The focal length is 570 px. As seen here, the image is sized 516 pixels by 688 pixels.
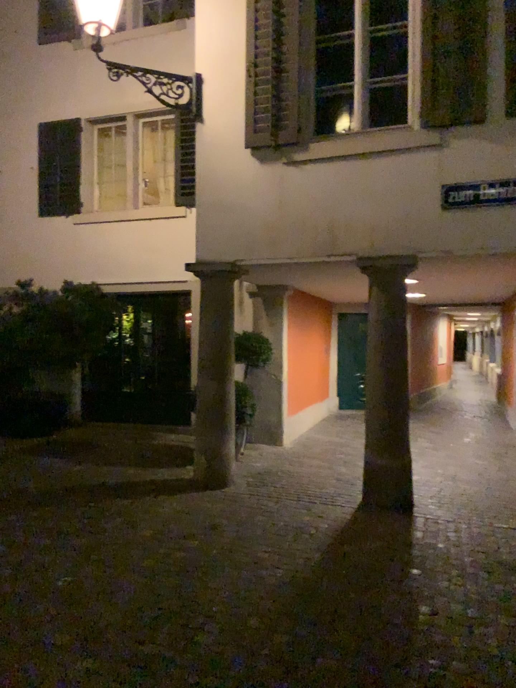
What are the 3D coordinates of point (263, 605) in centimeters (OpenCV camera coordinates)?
(4, 150, 318)

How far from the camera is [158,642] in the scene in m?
2.80

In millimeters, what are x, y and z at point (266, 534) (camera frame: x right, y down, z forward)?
(68, 1472, 4211)

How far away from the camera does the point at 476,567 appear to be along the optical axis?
147 inches

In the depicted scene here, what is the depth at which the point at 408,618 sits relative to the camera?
3.08 meters

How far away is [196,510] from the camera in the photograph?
4.74 m

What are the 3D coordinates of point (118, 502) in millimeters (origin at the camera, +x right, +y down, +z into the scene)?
(-1190, 1425, 4871)

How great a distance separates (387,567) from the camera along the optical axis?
146 inches

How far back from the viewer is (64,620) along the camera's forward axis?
2.97 meters

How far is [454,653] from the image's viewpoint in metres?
2.78

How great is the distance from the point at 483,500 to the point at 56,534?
352 centimetres

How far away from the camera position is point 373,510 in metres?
4.73

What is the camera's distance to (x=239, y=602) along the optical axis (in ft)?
10.5

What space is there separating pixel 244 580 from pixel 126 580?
28.2 inches
